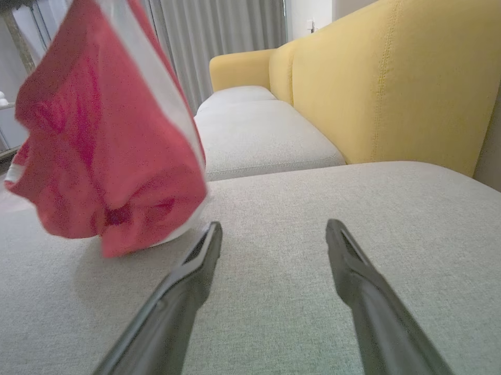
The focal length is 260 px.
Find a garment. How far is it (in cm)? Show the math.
Location: (108, 155)
Edges: (56, 34), (135, 250)
Size in pixels = sqrt((135 - 56)**2 + (250 - 34)**2) = 230 px
True size ~ 18.1 cm
Distance = focal length * true size / size in pixels = 260 * 18.1 / 230 = 20.5 cm
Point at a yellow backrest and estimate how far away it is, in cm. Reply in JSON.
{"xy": [406, 78], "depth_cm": 52.9}
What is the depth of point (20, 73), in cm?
259.4
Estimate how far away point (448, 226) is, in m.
0.292
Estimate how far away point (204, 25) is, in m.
3.052
